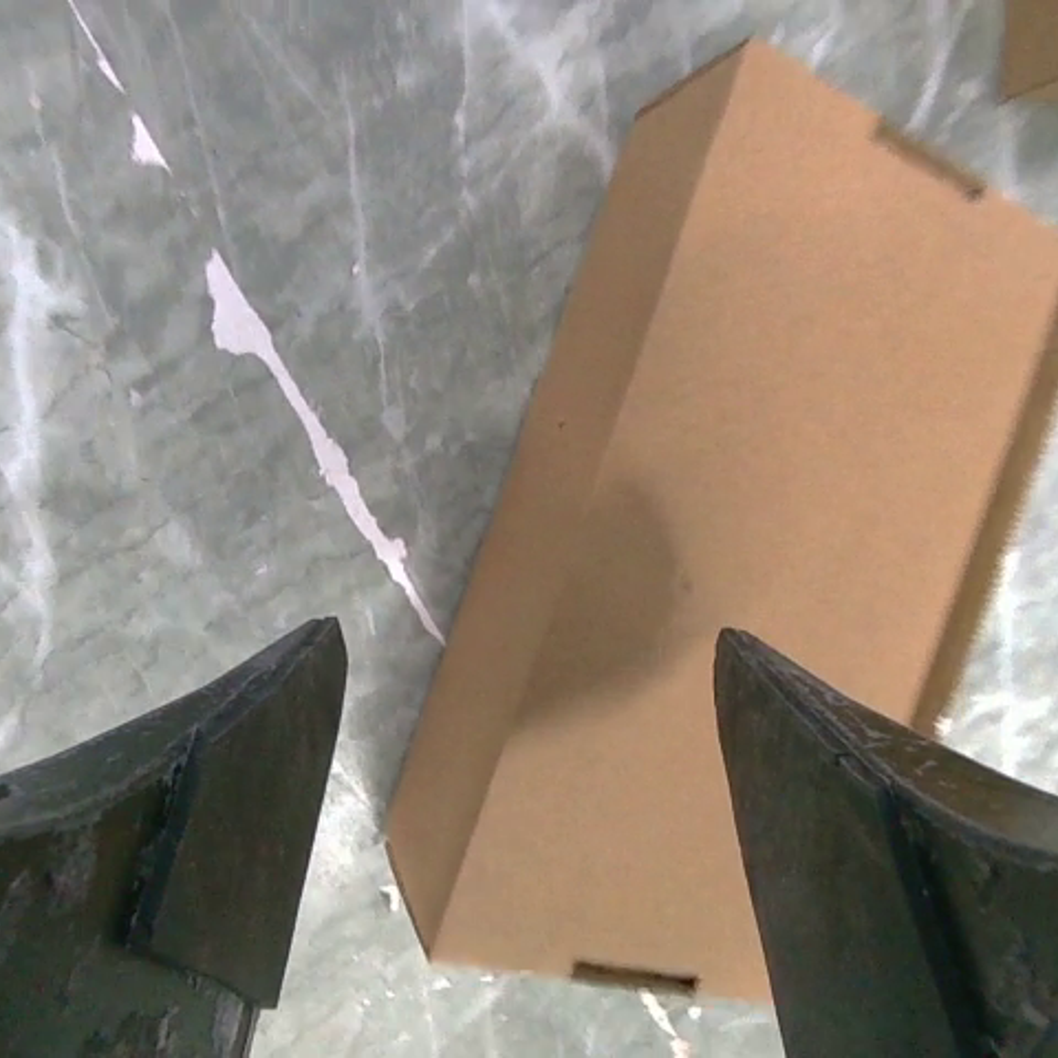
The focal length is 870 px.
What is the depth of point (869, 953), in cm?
8.3
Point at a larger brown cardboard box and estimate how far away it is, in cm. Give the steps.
Position in the image: (794, 391)
Edges: (585, 977), (889, 133)
Apparent span = √((889 − 585)² + (977 − 133)²) = 897 px
Physical span ≈ 17.8 cm
Depth = focal length × physical span ÷ apparent span = 870 × 17.8 ÷ 897 = 17.3 cm
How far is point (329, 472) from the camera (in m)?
0.193
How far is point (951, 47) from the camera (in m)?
0.230
